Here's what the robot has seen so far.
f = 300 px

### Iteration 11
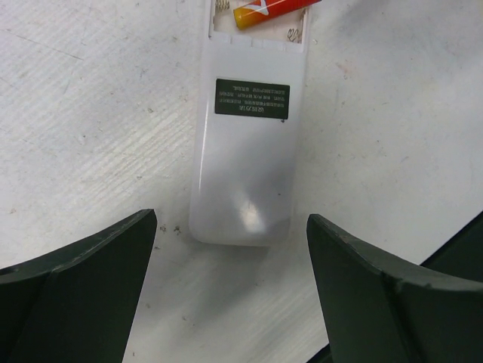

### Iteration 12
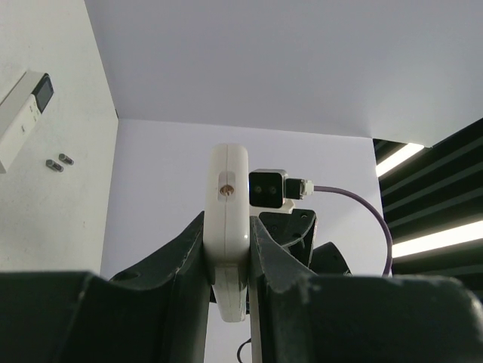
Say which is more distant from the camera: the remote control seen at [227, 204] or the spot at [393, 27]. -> spot at [393, 27]
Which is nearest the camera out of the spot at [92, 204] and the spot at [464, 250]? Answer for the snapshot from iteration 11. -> spot at [92, 204]
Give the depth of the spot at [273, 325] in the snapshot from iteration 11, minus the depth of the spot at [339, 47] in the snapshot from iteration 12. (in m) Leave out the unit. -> -0.558
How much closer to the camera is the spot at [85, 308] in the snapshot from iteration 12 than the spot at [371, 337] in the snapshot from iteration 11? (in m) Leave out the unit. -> 0.038
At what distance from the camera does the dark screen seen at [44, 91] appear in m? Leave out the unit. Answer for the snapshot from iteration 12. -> 0.356
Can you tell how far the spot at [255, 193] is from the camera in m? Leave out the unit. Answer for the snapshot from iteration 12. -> 0.342
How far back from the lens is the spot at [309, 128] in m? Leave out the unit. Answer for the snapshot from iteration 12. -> 1.037
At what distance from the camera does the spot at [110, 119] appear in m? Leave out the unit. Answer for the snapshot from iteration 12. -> 0.810
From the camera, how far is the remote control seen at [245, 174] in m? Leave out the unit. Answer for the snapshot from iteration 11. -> 0.148
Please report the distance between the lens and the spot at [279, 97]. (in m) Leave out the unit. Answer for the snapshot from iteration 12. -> 0.897
